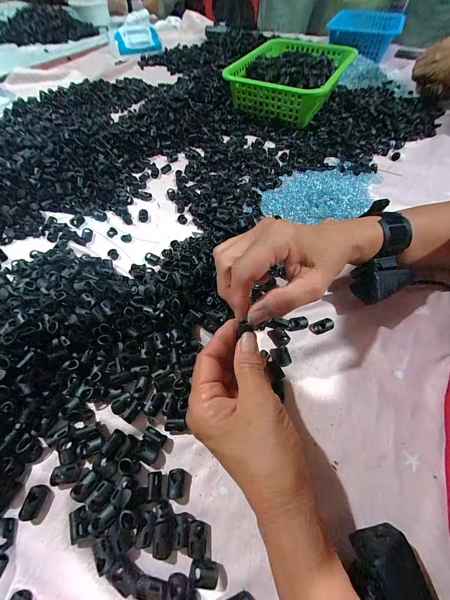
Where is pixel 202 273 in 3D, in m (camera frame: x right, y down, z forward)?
(-0.027, -0.031, 0.286)

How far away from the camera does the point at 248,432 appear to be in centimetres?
15.3

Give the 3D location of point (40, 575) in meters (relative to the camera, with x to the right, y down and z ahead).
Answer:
(-0.129, 0.193, 0.170)

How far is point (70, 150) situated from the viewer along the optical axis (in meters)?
0.41

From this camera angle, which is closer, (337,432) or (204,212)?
(337,432)

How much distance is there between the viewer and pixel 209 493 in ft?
0.65

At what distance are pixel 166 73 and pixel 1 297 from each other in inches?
31.56

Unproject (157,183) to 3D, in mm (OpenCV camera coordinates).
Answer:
(-119, -205, 427)

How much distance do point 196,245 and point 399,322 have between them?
0.849 ft

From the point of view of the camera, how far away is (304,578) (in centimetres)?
12.6

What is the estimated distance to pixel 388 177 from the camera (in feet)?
1.42

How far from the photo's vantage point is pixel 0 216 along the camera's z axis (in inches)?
13.63

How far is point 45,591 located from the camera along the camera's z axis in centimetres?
16.6

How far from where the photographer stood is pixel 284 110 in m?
0.49

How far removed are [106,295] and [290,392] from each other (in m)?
0.22

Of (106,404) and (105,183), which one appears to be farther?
(105,183)

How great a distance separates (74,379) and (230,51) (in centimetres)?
91.6

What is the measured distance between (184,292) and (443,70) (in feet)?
2.32

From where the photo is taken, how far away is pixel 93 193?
38.7 centimetres

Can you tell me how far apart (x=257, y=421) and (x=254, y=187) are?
36.6cm

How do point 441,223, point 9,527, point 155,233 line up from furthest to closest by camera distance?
1. point 155,233
2. point 441,223
3. point 9,527

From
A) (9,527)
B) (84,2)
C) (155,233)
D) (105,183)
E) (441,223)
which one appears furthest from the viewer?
(84,2)

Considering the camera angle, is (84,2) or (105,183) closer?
(105,183)
